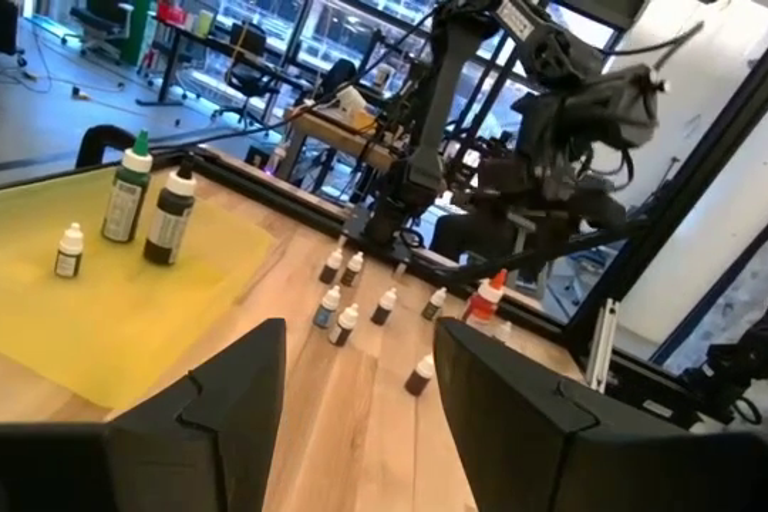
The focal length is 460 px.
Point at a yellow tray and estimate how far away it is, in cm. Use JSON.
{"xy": [111, 312], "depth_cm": 38.8}
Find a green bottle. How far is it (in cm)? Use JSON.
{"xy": [134, 172], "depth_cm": 45.7}
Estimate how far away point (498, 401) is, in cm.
7.5
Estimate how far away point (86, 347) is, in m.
0.29
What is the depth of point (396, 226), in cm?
76.1
